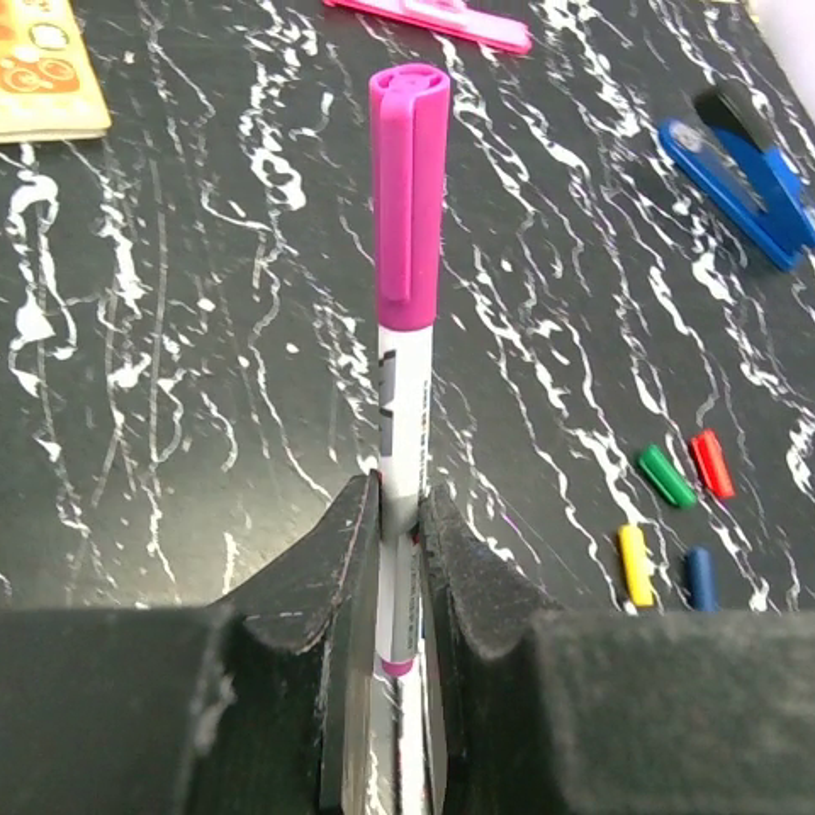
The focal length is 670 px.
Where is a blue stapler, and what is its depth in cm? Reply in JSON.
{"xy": [771, 211], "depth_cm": 50.5}
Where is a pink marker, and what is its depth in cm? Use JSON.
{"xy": [410, 94], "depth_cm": 9.3}
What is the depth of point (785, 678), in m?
0.032
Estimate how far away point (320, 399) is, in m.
0.344
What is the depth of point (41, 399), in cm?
29.7
